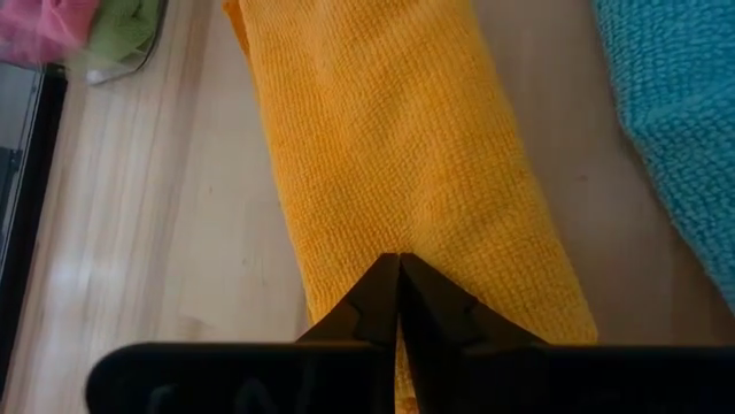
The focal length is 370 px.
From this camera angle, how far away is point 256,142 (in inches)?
7.73

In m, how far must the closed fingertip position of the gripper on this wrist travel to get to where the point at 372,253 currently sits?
0.014

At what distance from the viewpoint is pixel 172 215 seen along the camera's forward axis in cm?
23.3

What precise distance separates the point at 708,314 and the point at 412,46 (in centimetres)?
10.6

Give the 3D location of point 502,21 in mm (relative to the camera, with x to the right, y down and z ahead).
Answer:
(46, -66, 128)

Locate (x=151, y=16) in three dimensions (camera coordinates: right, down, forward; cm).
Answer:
(-16.8, -14.8, 28.2)

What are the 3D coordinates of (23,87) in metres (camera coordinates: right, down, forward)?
(-0.383, -0.135, 0.406)

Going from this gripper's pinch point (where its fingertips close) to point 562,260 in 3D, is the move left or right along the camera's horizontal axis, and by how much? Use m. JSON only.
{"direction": "right", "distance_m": 0.039}

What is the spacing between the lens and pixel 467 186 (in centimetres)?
10.3

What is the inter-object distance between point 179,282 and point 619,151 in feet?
0.731

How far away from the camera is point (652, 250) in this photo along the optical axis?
0.096 meters

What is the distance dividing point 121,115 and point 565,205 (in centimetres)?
33.6

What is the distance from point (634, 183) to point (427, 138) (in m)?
0.057

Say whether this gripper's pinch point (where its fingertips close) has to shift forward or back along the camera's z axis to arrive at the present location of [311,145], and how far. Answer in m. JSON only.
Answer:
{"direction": "forward", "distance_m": 0.023}

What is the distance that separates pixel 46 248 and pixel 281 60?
0.363m

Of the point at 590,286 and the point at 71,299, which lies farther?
the point at 71,299

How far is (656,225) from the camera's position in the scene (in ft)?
0.314

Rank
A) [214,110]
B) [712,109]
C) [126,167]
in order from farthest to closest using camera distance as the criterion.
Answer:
[126,167], [214,110], [712,109]

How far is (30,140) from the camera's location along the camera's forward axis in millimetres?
388

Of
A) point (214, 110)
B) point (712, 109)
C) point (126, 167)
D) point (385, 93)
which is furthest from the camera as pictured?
point (126, 167)

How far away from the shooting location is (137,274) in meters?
0.248

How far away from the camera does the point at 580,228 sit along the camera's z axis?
0.347 feet

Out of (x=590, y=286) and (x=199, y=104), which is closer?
(x=590, y=286)

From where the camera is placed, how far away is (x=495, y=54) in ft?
0.421

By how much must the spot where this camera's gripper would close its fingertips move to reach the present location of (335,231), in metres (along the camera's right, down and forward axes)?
(-0.022, -0.012, 0.014)

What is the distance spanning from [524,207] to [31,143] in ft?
1.631
